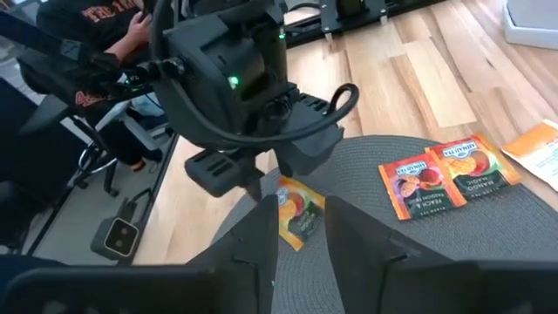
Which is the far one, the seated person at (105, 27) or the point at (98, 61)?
the seated person at (105, 27)
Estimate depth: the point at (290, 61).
22.5 inches
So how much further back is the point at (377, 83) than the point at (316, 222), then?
4.6 inches
